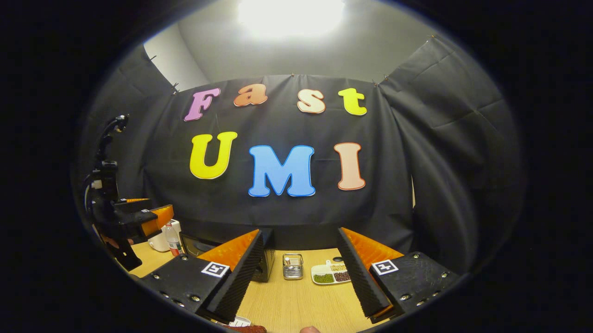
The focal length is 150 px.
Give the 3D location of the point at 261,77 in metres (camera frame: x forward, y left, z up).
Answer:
(0.914, 0.282, 0.812)

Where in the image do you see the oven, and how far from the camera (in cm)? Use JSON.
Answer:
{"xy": [266, 264], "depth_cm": 37.3}

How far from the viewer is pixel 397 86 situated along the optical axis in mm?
748

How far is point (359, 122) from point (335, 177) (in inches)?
17.44

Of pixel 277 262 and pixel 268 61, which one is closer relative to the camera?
pixel 277 262

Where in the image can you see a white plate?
(241, 320)

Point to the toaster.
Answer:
[160,241]

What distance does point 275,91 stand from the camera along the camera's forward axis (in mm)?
875

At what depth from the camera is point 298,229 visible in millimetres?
693

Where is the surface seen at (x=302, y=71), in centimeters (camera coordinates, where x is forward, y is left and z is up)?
(170.6, -6.0, 160.8)

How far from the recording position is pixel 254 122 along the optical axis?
0.805 m

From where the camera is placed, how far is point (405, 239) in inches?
23.91

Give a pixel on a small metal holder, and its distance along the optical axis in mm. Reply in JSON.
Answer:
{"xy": [293, 266], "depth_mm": 418}

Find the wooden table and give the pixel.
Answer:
(297, 300)

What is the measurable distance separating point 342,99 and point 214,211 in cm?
112.5

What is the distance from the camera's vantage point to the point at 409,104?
663mm

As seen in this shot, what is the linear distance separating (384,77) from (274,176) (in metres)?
1.248

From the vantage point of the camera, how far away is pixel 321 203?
725 millimetres

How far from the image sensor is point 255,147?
76.9 centimetres

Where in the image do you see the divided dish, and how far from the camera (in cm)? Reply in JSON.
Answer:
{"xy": [331, 274], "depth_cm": 40.1}

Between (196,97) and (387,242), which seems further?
(196,97)

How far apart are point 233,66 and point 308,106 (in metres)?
1.804
